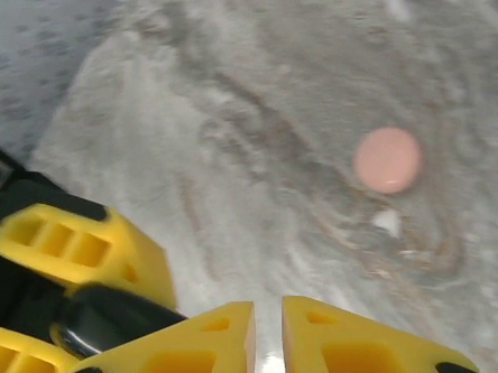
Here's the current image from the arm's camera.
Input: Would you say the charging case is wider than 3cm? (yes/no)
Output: yes
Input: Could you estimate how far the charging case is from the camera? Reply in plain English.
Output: The camera is separated from the charging case by 31.1cm.
